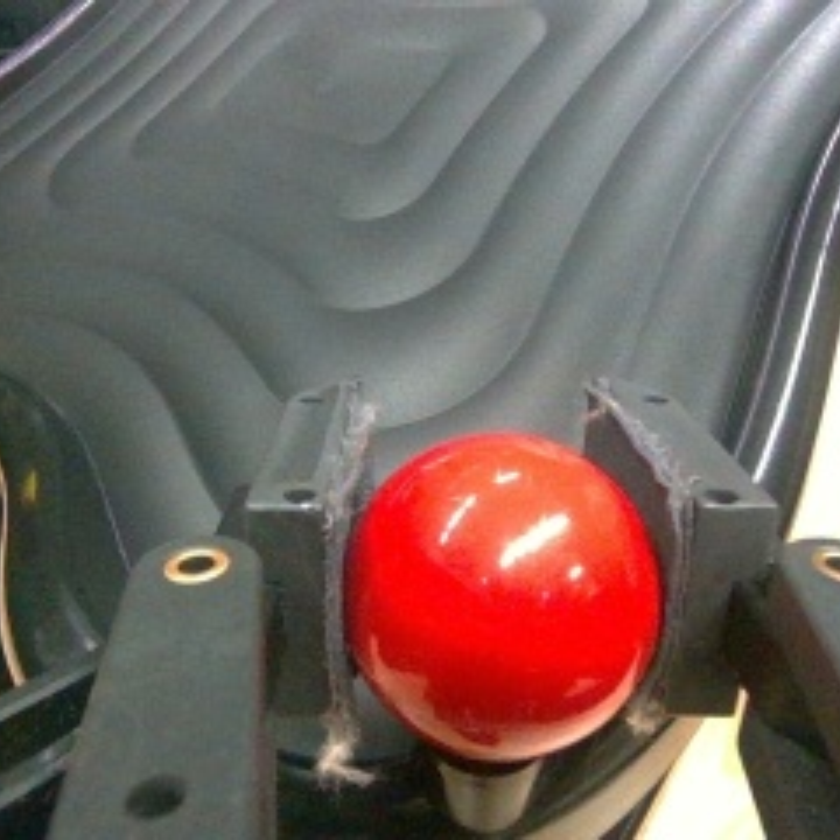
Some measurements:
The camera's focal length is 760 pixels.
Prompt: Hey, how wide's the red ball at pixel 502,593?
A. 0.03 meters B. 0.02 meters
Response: A

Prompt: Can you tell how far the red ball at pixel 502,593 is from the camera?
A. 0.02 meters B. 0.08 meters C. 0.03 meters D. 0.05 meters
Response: B

